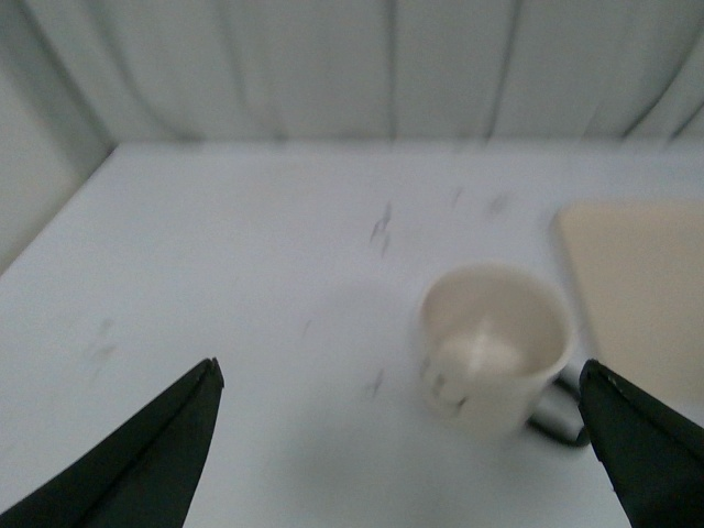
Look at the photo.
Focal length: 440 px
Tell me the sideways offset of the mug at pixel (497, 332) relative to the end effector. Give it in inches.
Right: 4.1 in
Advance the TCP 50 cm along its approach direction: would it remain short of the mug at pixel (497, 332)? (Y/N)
N
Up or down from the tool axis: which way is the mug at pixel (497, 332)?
Down
